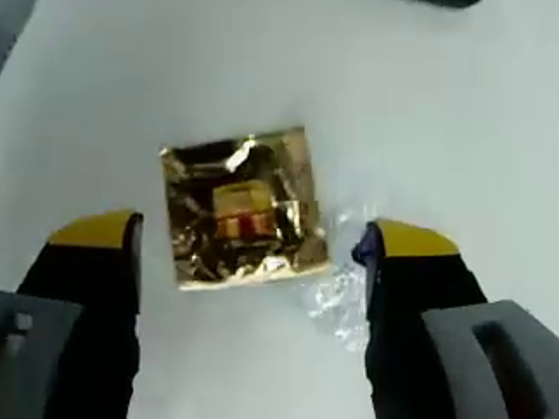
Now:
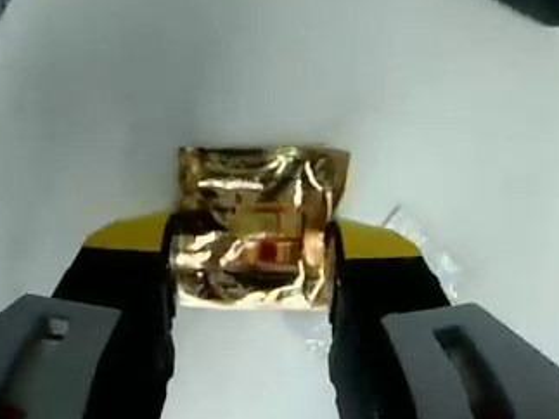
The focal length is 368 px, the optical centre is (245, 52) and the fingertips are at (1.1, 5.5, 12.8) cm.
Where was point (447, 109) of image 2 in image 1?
[384, 93]
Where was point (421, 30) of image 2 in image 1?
[344, 35]
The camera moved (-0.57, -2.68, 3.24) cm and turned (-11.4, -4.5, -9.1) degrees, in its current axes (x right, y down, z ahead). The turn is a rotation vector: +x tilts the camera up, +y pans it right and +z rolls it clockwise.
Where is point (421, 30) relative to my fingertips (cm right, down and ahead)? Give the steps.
Same point in image 1: (344, 35)
Lens distortion: large, but it mostly cancels out here
With the camera's turn undone = (344, 35) rotated by (11.4, 4.5, 9.1) degrees = (386, -22)
Disparity in y = -22 - 30 = -52 px
Pixels from centre = -22 - 52 = -74 px
Depth = (focal length * move down - pixels from centre * move ahead) / disparity = (368 * (-2.68) - (-74) * 3.24) / (-52) = (-986.24 - (-239.76)) / (-52) = -746.48 / (-52) = 14.4 cm
Right of the camera: about 7.6 cm
Down from the camera: about -1.0 cm
From the fingertips = (right, down, depth) - fingertips = (7.6, -1.0, 14.4) - (1.1, 5.5, 12.8) = (6.5, -6.5, 1.6) cm
Between the fingers? no
